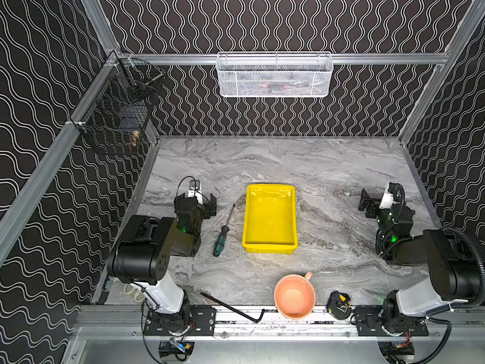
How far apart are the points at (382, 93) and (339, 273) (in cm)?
73.8
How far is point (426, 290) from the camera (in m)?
0.55
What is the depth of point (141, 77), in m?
1.03
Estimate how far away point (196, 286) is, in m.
0.83
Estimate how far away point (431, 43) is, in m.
0.92
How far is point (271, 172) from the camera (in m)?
1.10
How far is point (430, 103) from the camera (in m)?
1.07
